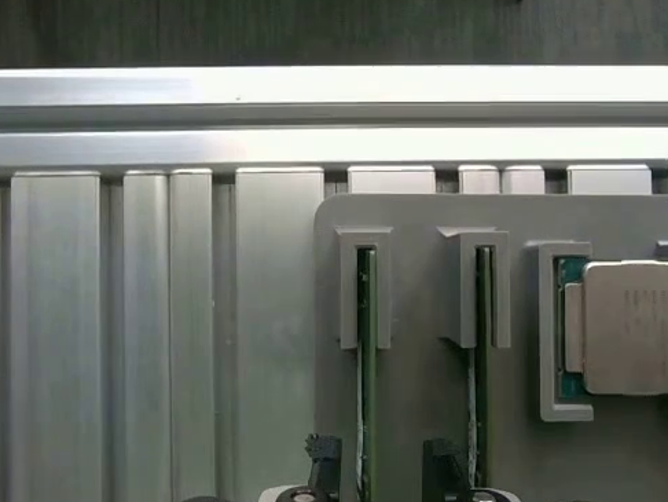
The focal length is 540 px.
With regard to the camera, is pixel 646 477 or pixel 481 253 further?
pixel 646 477

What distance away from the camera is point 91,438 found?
192 millimetres

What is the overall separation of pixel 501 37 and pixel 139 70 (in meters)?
1.002

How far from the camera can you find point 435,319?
0.603 feet

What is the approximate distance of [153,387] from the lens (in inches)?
7.56

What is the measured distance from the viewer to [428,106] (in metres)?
0.195

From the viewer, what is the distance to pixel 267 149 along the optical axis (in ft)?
0.640

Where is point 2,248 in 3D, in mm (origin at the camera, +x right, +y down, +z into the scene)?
(-118, -1, 196)

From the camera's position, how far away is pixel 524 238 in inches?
7.26

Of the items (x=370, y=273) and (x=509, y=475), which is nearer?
(x=370, y=273)

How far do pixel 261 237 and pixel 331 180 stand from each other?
0.106 ft

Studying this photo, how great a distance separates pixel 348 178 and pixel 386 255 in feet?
0.141

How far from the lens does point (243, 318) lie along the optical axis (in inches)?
7.50

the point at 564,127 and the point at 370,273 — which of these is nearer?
the point at 370,273

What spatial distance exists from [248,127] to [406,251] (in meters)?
0.073

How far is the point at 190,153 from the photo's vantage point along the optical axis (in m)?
0.195

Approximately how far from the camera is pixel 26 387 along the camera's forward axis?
0.632 feet

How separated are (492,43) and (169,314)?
1023 millimetres

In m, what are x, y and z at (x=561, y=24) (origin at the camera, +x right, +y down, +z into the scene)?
(0.451, -0.450, 1.049)

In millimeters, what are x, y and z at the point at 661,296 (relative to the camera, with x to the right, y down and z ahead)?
(106, 15, 170)

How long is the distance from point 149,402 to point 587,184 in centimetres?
17.5
